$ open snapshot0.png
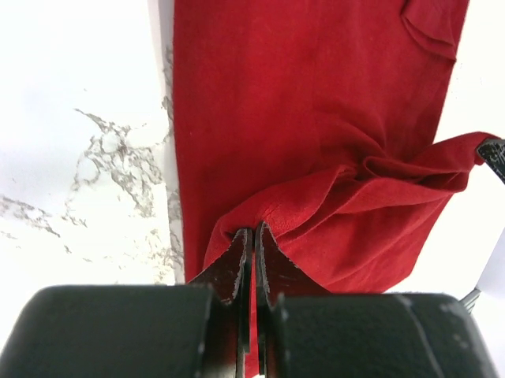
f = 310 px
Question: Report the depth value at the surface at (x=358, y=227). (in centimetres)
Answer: I'd estimate 22.9 centimeters.

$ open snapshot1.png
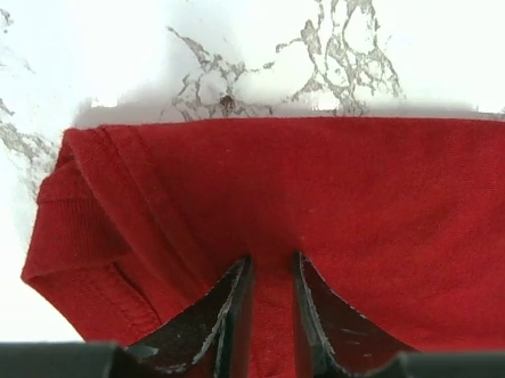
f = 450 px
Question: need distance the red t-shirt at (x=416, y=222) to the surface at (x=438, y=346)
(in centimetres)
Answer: approx 6.0 centimeters

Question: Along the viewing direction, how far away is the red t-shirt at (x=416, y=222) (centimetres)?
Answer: Depth: 14.4 centimeters.

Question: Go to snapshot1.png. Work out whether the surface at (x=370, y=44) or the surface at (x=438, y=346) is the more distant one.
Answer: Farther: the surface at (x=438, y=346)

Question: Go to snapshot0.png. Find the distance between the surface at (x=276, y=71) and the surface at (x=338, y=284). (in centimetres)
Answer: The distance is about 17.9 centimeters.

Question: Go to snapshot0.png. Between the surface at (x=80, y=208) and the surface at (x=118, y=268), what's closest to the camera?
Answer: The surface at (x=80, y=208) sits closer.

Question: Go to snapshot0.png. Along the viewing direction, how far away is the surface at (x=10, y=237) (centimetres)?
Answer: The depth is 13.2 centimeters.

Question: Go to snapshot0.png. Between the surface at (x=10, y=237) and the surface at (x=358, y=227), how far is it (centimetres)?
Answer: I'd say 20.6 centimeters.

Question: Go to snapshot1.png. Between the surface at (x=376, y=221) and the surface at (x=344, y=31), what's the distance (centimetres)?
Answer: Close to 5.9 centimeters.

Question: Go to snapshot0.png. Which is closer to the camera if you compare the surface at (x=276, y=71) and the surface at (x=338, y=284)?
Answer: The nearer one is the surface at (x=276, y=71).

